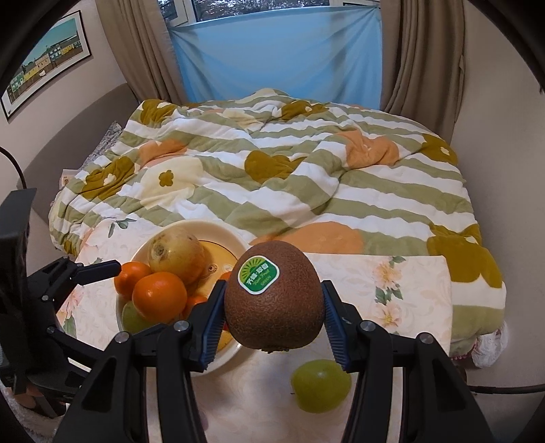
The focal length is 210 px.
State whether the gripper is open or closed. The gripper is partly open, with its fingers apart on either side of a round brown object.
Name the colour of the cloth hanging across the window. Light blue
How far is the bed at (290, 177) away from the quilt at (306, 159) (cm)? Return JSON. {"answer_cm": 10.3}
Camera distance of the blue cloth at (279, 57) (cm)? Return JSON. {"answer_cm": 93.0}
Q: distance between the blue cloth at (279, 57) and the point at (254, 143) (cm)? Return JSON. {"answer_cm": 77.2}
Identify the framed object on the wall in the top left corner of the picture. A framed picture
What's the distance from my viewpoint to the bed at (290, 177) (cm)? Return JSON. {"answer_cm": 51.6}
